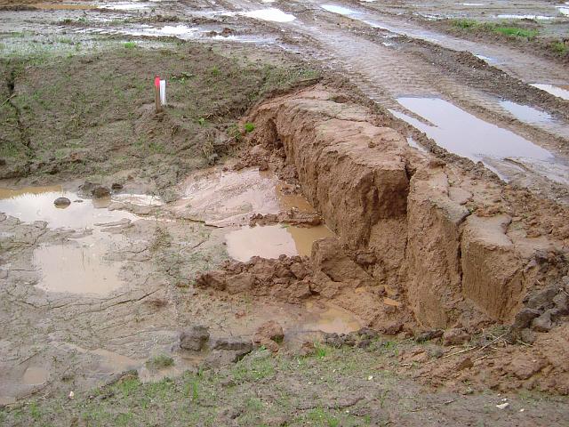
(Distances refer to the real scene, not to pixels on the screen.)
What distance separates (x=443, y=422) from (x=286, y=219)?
6031mm

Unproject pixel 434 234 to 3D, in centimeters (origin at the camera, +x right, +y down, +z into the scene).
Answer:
(181, 25, 723)

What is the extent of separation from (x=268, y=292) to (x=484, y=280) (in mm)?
3068

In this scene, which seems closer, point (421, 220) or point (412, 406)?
point (412, 406)

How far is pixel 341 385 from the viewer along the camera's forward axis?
5.39 meters

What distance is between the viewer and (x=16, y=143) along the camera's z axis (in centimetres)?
1252

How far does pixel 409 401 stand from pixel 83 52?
14695 mm

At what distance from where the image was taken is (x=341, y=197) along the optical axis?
362 inches

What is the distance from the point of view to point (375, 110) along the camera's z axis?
11594 millimetres

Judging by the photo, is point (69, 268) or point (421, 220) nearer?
point (421, 220)

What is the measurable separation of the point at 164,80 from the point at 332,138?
5.90m

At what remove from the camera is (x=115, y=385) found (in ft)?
21.0

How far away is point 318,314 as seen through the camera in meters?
8.00

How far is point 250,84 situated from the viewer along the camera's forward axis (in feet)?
45.8

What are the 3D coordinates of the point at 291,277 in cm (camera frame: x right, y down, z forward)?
(10, 92, 855)

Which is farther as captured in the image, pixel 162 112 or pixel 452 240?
pixel 162 112

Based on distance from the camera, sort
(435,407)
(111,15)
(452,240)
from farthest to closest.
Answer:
(111,15) → (452,240) → (435,407)

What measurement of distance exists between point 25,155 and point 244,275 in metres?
6.44

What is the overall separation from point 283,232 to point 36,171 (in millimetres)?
5431

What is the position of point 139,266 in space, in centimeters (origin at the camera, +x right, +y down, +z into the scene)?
(-222, 81, 918)

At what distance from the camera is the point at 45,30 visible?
20672mm

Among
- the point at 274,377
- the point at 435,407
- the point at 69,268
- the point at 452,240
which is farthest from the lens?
the point at 69,268

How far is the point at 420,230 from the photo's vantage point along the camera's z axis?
753 centimetres
